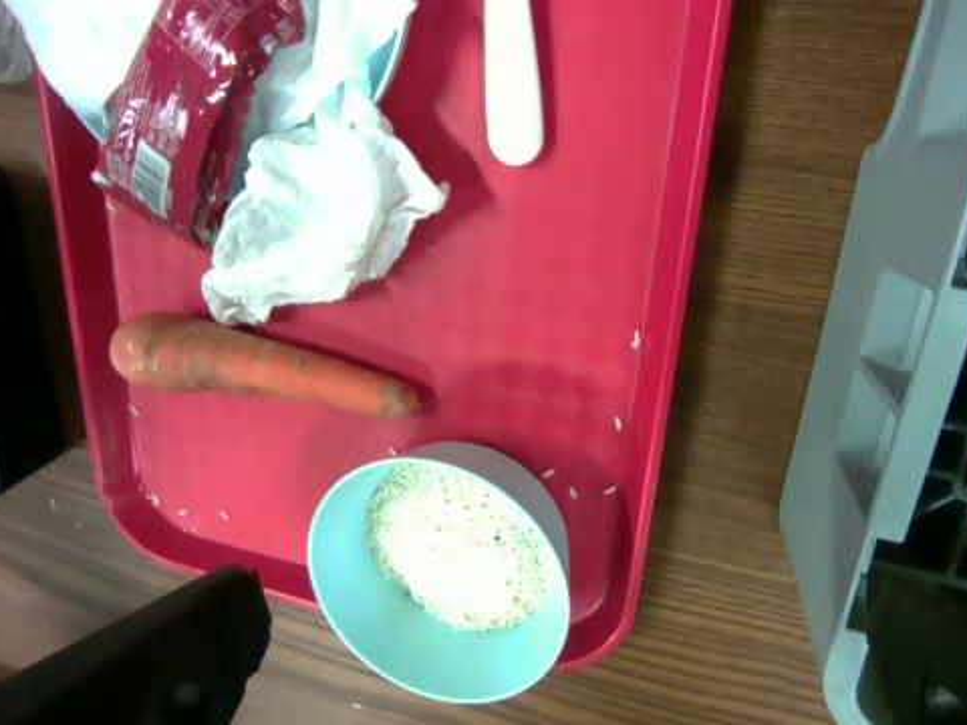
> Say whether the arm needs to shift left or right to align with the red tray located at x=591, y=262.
right
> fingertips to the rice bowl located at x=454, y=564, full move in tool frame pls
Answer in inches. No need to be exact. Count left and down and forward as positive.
(2, 6, 7)
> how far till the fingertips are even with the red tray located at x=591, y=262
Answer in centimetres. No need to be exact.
19
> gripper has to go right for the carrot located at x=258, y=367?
nope
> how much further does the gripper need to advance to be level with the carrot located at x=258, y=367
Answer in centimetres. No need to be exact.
19
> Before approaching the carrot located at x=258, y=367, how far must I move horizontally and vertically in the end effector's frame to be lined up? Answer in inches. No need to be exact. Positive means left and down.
(5, 2)
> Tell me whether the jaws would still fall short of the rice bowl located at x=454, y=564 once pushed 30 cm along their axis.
nope
